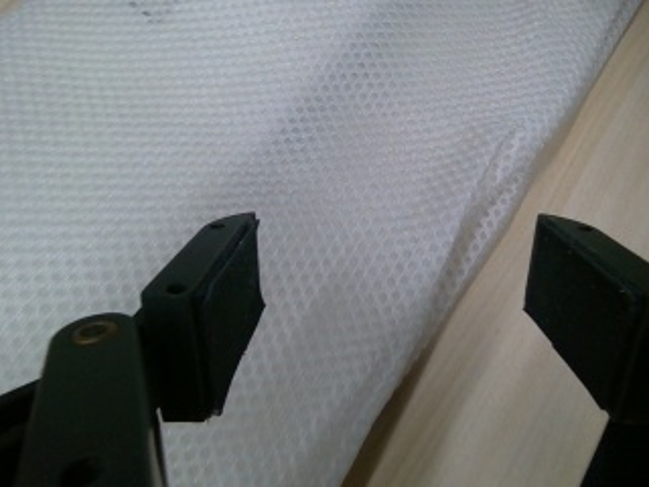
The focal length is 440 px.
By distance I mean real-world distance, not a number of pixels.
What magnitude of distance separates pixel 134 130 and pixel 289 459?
12.5 cm

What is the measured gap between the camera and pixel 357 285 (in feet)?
0.484

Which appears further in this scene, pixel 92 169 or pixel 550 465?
pixel 92 169

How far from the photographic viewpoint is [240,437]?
137 mm

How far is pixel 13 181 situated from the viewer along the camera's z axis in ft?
0.538

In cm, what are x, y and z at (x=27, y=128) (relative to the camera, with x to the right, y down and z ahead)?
(-10.7, -4.2, 17.0)

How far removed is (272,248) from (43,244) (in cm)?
7.7

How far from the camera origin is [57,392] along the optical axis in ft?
0.201

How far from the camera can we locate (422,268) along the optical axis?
148mm

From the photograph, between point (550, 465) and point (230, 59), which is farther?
point (230, 59)

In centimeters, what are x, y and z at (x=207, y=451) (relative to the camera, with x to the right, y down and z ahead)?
(-3.5, 6.3, 13.7)

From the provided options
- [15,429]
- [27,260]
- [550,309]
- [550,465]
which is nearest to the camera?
[15,429]

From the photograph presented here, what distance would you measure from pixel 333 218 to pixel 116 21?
118 millimetres

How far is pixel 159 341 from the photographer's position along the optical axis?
0.075 metres

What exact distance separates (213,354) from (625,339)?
70 mm

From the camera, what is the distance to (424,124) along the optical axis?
0.535ft

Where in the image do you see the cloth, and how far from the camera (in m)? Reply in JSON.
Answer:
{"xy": [240, 153], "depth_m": 0.163}

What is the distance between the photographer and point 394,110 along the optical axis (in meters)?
0.165
